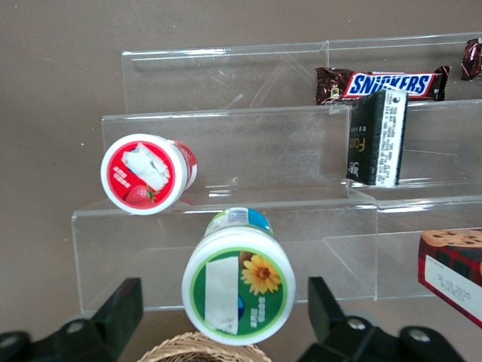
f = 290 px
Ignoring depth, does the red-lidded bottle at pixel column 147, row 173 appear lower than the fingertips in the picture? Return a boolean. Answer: false
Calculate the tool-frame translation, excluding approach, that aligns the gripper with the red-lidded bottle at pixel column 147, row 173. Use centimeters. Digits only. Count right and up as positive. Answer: -5, 5
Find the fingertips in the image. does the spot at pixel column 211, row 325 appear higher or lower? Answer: lower
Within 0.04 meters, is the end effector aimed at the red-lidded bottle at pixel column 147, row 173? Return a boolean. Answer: false
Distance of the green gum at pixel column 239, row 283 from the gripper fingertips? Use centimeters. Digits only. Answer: 2
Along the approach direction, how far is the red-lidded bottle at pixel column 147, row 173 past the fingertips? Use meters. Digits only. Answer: 0.04
